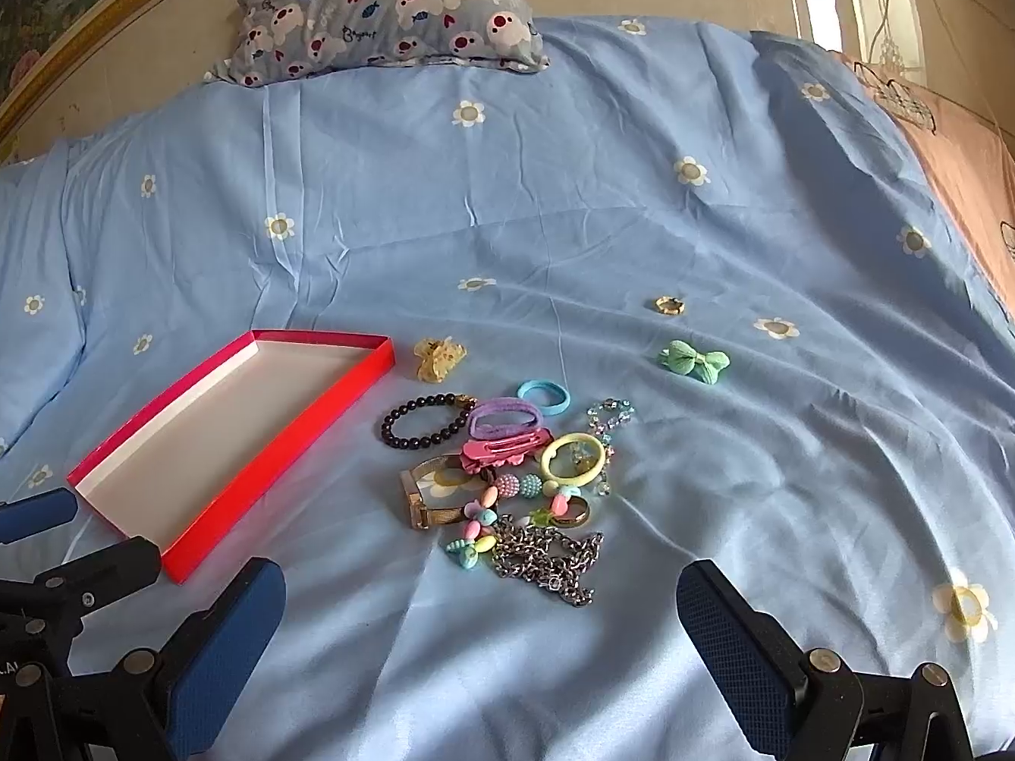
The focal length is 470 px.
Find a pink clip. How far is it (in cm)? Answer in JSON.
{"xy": [479, 454], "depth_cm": 28.1}
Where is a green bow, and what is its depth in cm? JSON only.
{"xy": [678, 355], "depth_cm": 31.0}
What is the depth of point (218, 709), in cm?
6.7
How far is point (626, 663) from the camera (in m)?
0.16
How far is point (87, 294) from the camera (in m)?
0.68
